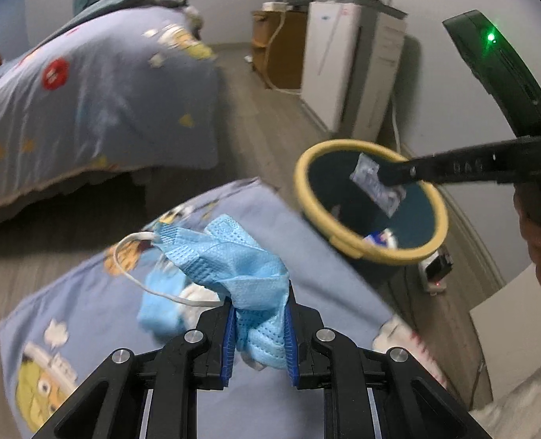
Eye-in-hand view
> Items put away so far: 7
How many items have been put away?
So far, 7 items have been put away.
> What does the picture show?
A black gripper holds a crumpled light-blue mask over a patterned cloth, with another robot arm, a round yellow-rimmed bin and a bed nearby.
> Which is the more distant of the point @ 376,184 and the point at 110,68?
That would be the point at 110,68.
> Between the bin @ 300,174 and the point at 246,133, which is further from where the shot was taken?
The point at 246,133 is farther.
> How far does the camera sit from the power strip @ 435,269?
It's 48 centimeters away.
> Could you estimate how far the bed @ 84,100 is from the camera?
It's 34 centimeters away.
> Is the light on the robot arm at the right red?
No, it's green.
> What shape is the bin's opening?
The bin's opening is round.
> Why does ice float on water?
Ice floats because it is less dense than liquid water.
